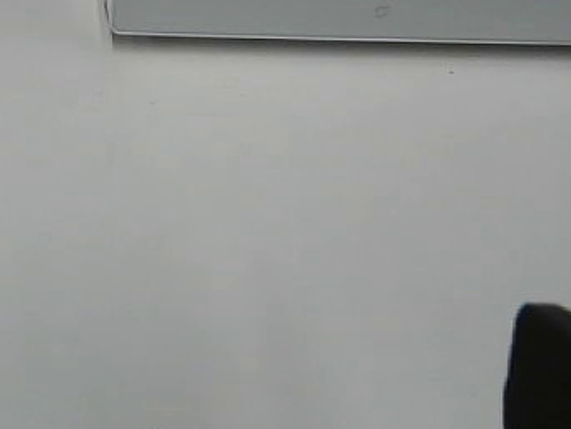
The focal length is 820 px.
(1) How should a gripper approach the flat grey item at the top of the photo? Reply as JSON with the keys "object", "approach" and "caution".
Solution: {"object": "flat grey item with a thin pale rim", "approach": "move the camera to see the whole item first, then come in slowly towards an edge", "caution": "only part of it is in view, so avoid pressing hard on its flat face"}
(2) The point at (79,418) is it farther from camera than the point at (352,232)?
Solution: No
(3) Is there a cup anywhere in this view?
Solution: No, there is no cup.
(4) How far from the camera would you say the point at (531,196) is (centimetres)? Roughly is fine. Leave out the unit.
Solution: 50
(5) Does the bare white table at (154,292) lie farther from the camera than the point at (558,403)?
Solution: Yes
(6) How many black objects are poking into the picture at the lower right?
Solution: There is one black object at the lower right.
